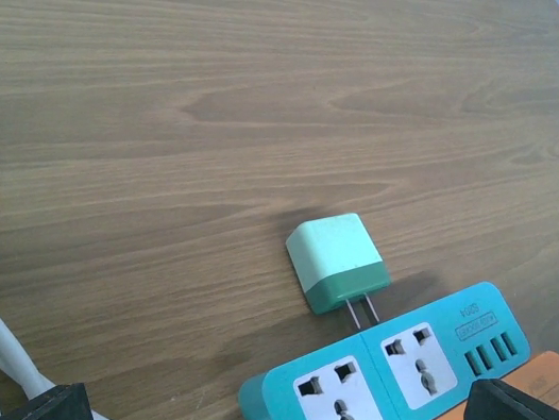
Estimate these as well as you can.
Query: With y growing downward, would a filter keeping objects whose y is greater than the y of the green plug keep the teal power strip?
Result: yes
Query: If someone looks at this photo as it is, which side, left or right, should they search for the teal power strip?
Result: right
